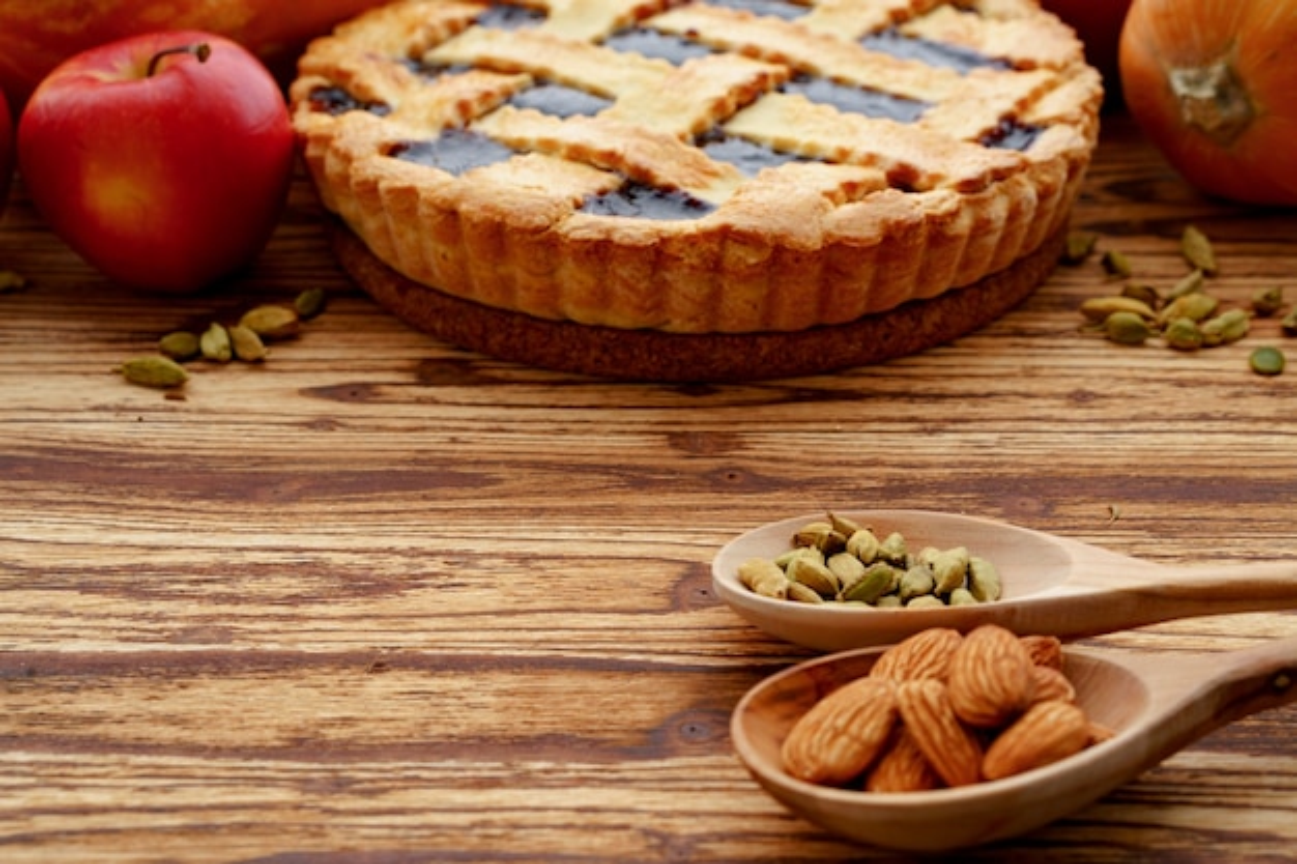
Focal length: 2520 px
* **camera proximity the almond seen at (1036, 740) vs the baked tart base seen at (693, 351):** almond
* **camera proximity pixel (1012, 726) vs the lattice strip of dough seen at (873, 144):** pixel (1012, 726)
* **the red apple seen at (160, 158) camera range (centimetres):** 69.6
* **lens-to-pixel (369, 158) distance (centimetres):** 69.5
